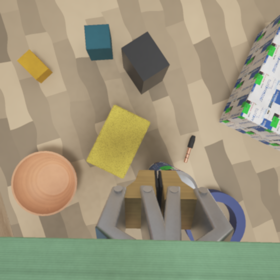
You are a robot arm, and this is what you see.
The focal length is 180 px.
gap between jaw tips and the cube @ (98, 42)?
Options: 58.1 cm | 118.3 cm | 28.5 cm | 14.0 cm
28.5 cm
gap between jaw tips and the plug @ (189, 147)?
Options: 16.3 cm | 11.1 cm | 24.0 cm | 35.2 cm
24.0 cm
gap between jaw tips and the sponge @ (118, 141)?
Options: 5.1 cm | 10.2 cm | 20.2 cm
20.2 cm
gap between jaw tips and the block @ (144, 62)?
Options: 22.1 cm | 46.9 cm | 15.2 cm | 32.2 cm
22.1 cm
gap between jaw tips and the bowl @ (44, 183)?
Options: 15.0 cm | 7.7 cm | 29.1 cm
29.1 cm
